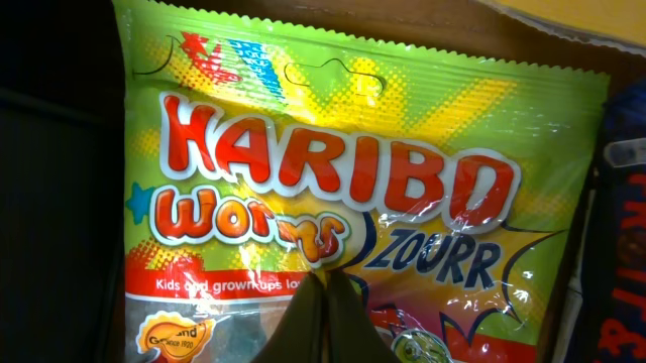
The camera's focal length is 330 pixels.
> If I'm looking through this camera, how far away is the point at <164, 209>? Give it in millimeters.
97 mm
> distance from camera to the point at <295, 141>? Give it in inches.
3.8 in
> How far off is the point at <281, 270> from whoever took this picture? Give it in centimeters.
9.9 cm
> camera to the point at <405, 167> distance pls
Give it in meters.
0.097 m
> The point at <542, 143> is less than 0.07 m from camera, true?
no
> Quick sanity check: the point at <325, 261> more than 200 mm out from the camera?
no
